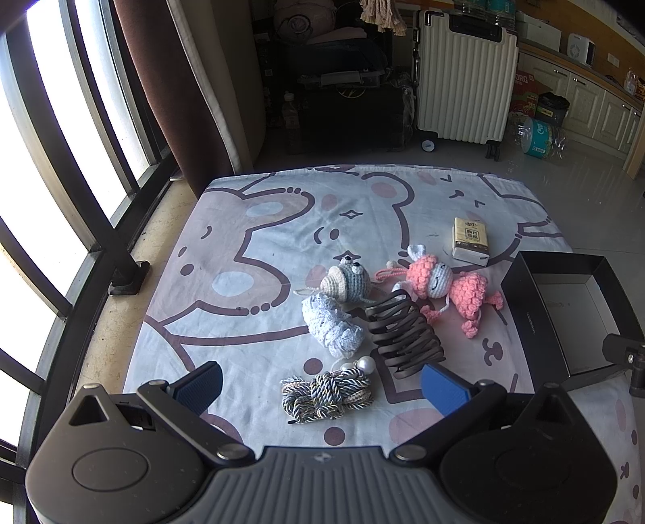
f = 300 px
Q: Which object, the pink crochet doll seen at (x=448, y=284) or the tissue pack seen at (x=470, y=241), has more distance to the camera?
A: The tissue pack
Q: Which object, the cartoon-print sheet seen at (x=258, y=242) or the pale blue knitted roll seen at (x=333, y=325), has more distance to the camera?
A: The cartoon-print sheet
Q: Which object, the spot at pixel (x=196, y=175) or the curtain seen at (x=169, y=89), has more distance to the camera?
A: The spot at pixel (x=196, y=175)
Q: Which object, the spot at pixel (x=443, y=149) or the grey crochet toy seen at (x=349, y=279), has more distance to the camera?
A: The spot at pixel (x=443, y=149)
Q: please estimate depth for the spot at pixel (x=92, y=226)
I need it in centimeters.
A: Around 38.4 cm
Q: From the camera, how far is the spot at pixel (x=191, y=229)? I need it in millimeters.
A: Around 508 mm
